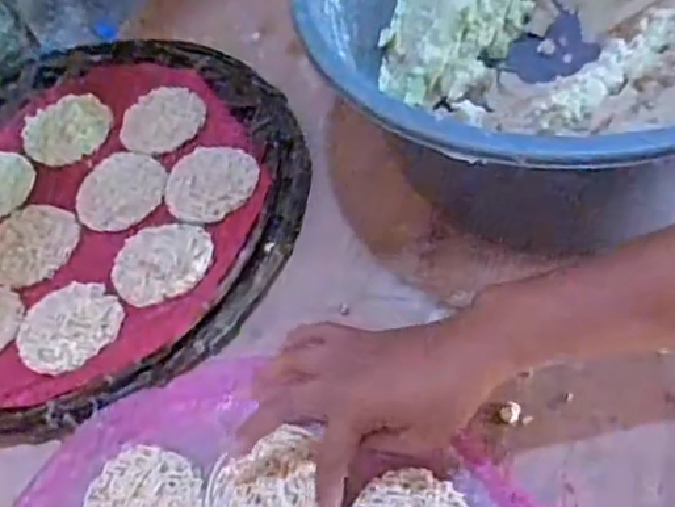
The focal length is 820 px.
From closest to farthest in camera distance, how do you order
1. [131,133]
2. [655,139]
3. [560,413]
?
[655,139], [560,413], [131,133]

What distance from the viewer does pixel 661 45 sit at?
59.6 centimetres

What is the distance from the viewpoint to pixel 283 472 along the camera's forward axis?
0.539 meters

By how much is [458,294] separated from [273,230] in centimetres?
16.1

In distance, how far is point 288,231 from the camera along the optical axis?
0.687 meters

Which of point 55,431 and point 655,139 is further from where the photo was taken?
point 55,431

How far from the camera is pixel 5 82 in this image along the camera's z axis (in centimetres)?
86.8

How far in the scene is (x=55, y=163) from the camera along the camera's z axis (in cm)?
77.0

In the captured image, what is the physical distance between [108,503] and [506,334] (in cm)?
28.7

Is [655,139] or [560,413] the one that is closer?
[655,139]

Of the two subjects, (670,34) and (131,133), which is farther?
(131,133)

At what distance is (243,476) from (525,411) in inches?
7.67

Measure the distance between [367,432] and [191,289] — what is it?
219mm

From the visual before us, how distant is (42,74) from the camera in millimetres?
858

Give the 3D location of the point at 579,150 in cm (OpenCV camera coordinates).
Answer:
(13.9, -5.9, 46.2)

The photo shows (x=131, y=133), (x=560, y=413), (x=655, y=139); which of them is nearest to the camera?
(x=655, y=139)

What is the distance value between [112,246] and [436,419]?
1.136ft

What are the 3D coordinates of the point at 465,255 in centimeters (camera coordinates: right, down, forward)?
(10.4, 0.2, 65.5)

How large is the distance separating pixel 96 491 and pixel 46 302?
0.560 ft

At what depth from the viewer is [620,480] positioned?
52.3 cm

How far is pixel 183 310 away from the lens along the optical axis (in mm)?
636

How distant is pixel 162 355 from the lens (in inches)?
24.50

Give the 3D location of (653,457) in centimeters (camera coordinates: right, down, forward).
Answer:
(20.8, 13.4, 52.7)
